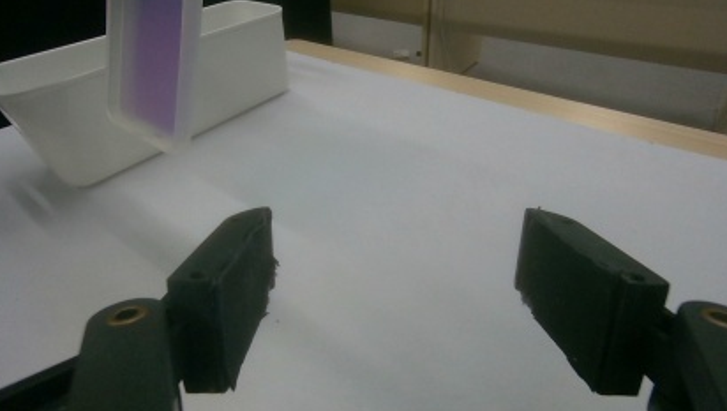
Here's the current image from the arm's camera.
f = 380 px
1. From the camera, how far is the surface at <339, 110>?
About 0.427 m
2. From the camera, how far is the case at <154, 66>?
About 0.217 m
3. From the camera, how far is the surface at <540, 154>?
About 0.343 m
